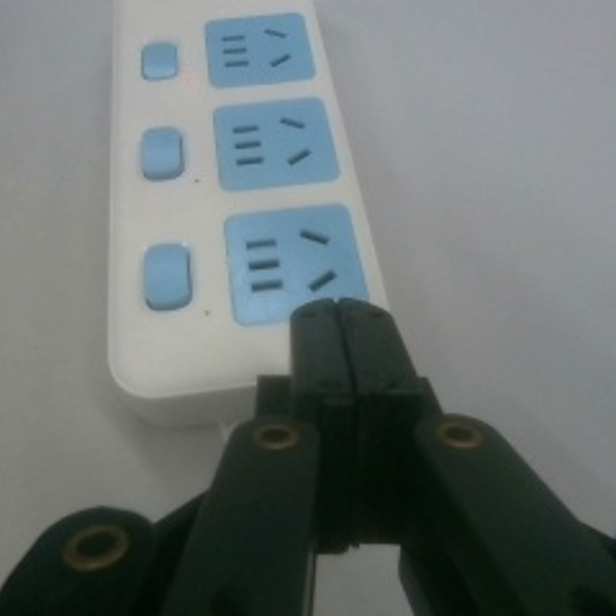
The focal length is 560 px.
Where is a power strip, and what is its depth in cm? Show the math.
Location: (239, 232)
Endpoints: (111, 213), (363, 213)
Apparent size = 363 - 111 = 252 px
True size: about 7.0 cm
Depth = focal length * true size / apparent size = 560 * 7.0 / 252 = 15.6 cm
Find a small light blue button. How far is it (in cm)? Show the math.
Location: (168, 283)
Endpoints: (145, 277), (188, 277)
Apparent size = 188 - 145 = 43 px
True size: about 1.1 cm
Depth = focal length * true size / apparent size = 560 * 1.1 / 43 = 14.3 cm
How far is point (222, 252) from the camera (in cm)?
14.9
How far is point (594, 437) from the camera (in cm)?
15.5
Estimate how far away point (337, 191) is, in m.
0.158
